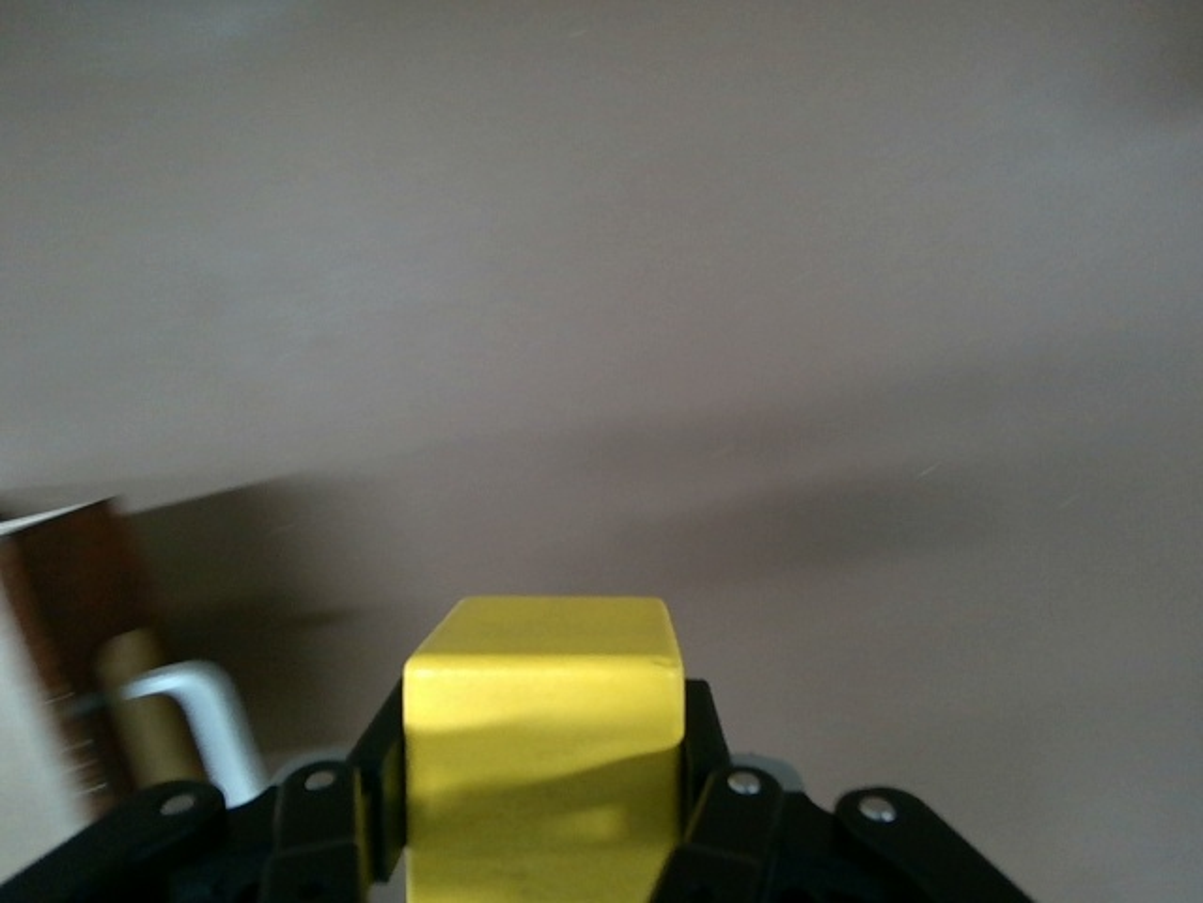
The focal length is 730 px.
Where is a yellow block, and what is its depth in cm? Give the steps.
Position in the image: (546, 704)
Edges: (406, 749), (677, 749)
Span in the image = 677 - 406 = 271 px
True span ≈ 4.7 cm
Distance from the camera = focal length · true span / span in the image = 730 · 4.7 / 271 = 12.7 cm
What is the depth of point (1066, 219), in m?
0.43
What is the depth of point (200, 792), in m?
0.11
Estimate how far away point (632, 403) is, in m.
0.44
